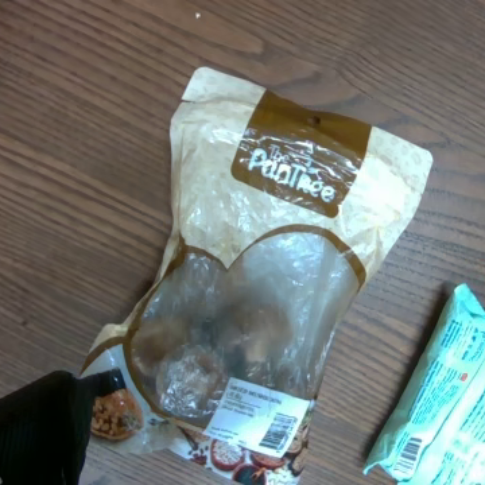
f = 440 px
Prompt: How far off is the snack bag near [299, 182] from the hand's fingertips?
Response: Estimated at 17.2 cm.

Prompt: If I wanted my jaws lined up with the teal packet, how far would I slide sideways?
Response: Maybe 8.9 cm right.

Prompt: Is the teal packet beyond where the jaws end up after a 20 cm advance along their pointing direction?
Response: no

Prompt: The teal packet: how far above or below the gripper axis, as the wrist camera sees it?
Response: Offset is 15.4 cm down.

